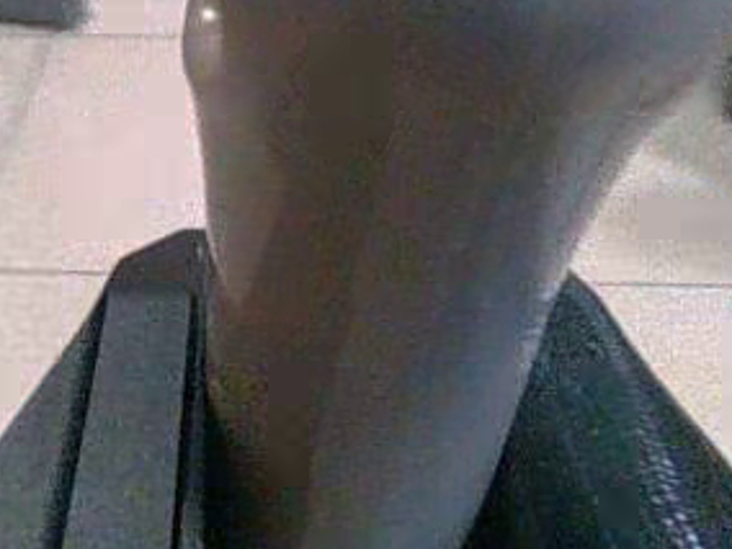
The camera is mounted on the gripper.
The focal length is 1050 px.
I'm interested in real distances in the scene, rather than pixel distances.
> How far would I have to move to get from the spot at column 596, row 338 to the spot at column 109, row 310 in a straight line? A rough figure will do.
4 cm.
> what is distance of the spot at column 212, row 436 to the camera
A rough figure will do.
7 cm.
> Next, the distance between the spot at column 212, row 436 and the spot at column 228, row 359. A rough figure will do.
1 cm.
> Please tell me the depth of the spot at column 228, row 359 as seen from the camera. A rough figure will do.
6 cm.
> Tell me the distance from the viewpoint to the spot at column 109, row 310. A rough figure will do.
8 cm.
> How far away does the spot at column 210, row 472 sit from the point where this was shot? A rough figure will do.
7 cm.
> what depth is the spot at column 132, row 292 at
A rough figure will do.
8 cm.
